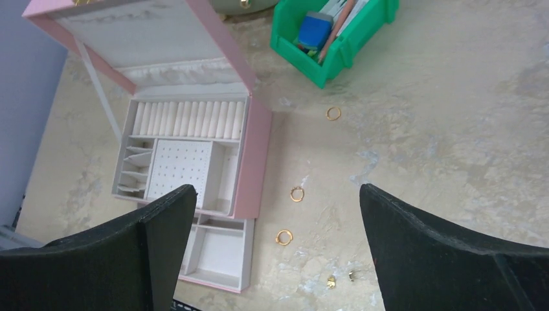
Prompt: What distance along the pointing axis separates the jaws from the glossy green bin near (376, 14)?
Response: 12.1 inches along the approach axis.

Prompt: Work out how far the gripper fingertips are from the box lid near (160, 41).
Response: Estimated at 11.7 inches.

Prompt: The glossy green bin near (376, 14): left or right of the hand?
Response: My answer: right.

